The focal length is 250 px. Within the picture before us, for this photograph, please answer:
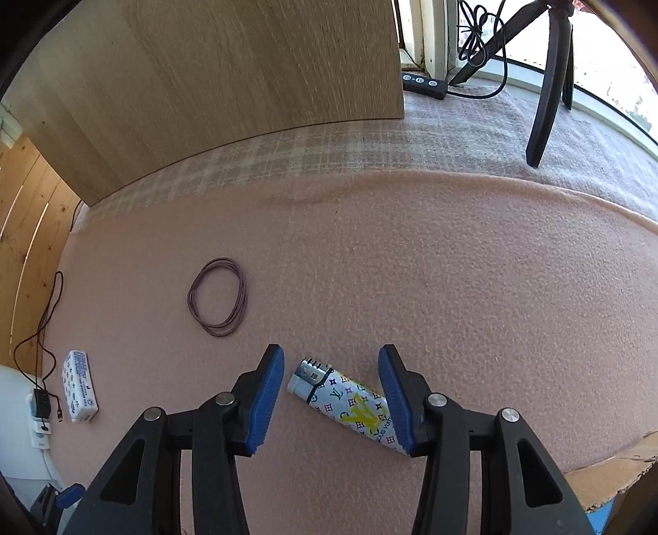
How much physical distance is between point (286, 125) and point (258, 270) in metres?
0.14

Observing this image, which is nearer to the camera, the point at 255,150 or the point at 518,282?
the point at 518,282

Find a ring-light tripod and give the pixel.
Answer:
(547, 91)

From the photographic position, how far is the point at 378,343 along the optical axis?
130 mm

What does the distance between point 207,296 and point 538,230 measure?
234 millimetres

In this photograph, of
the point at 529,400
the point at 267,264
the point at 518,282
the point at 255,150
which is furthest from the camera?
the point at 255,150

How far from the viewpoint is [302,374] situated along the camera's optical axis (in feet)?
0.41

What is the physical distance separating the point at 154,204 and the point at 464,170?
30.2cm

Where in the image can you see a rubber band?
(218, 303)

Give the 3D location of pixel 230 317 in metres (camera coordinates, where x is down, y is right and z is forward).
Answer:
(0.020, -0.063, 0.151)

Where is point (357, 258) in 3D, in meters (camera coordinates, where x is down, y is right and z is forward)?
(-0.016, 0.016, 0.147)

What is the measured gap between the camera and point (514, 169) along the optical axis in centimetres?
14.1

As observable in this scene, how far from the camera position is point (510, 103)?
0.16 meters

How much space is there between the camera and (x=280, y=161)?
192mm

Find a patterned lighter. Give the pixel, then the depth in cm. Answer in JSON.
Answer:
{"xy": [346, 403], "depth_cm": 11.4}

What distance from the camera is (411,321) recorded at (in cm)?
12.9

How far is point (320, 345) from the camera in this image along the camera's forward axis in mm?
136

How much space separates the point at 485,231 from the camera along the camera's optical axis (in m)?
0.13

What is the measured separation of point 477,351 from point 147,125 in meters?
0.36

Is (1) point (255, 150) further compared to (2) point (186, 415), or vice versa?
(1) point (255, 150)
